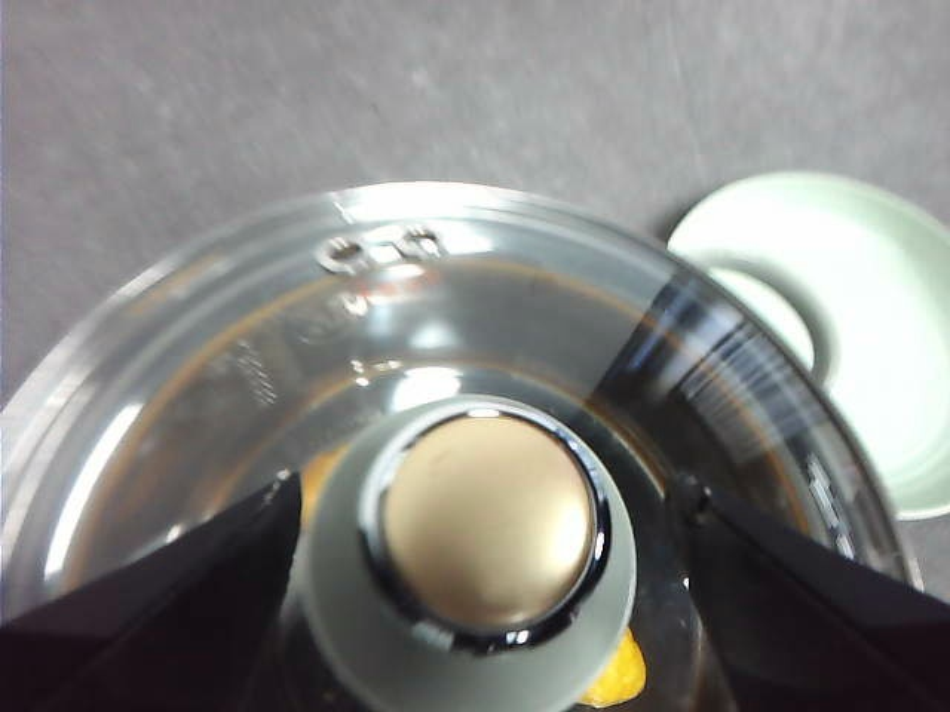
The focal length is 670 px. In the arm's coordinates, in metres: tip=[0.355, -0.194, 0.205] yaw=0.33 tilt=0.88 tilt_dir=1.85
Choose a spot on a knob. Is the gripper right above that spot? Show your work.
Knob: at (483, 525)
Spot straight below the gripper: (485, 493)
Gap right in the picture ≈ -0.001 m
Gap up in the picture ≈ -0.008 m
Picture right, in the arm's axes = (cos(yaw), sin(yaw)) = (cos(0.33), sin(0.33)) = (0.946, 0.324)
Picture up, in the arm's axes = (-sin(yaw), cos(yaw)) = (-0.324, 0.946)
Move = gap right * picture right + gap up * picture up = -0.001 * (0.946, 0.324) + (-0.008) * (-0.324, 0.946) = (0.002, -0.008) m
Target = tip + move = (0.355, -0.194) + (0.002, -0.008) = (0.357, -0.202) m
Distance to move = sqrt(0.002^2 + (-0.008)^2) = 0.008 m
Lined up (within 0.02 m)? 0.008 < 0.02, so yes
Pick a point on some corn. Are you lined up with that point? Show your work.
Corn: at (622, 684)
Spot straight below the gripper: (485, 493)
Gap right in the picture ≈ 0.050 m
Gap up in the picture ≈ -0.026 m
Picture right, in the arm's axes = (cos(yaw), sin(yaw)) = (cos(0.33), sin(0.33)) = (0.946, 0.324)
Picture up, in the arm's axes = (-sin(yaw), cos(yaw)) = (-0.324, 0.946)
Move = gap right * picture right + gap up * picture up = 0.050 * (0.946, 0.324) + (-0.026) * (-0.324, 0.946) = (0.056, -0.008) m
Target = tip + move = (0.355, -0.194) + (0.056, -0.008) = (0.411, -0.202) m
Distance to move = sqrt(0.056^2 + (-0.008)^2) = 0.057 m
Lined up (within 0.02 m)? 0.057 >= 0.02, so no
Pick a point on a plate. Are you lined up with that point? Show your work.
Plate: at (846, 328)
Spot straight below the gripper: (485, 493)
Gap right in the picture ≈ 0.213 m
Gap up in the picture ≈ 0.158 m
Picture right, in the arm's axes = (cos(yaw), sin(yaw)) = (cos(0.33), sin(0.33)) = (0.946, 0.324)
Picture up, in the arm's axes = (-sin(yaw), cos(yaw)) = (-0.324, 0.946)
Move = gap right * picture right + gap up * picture up = 0.213 * (0.946, 0.324) + 0.158 * (-0.324, 0.946) = (0.150, 0.218) m
Target = tip + move = (0.355, -0.194) + (0.150, 0.218) = (0.505, 0.024) m
Distance to move = sqrt(0.150^2 + 0.218^2) = 0.265 m
Lined up (within 0.02 m)? 0.265 >= 0.02, so no
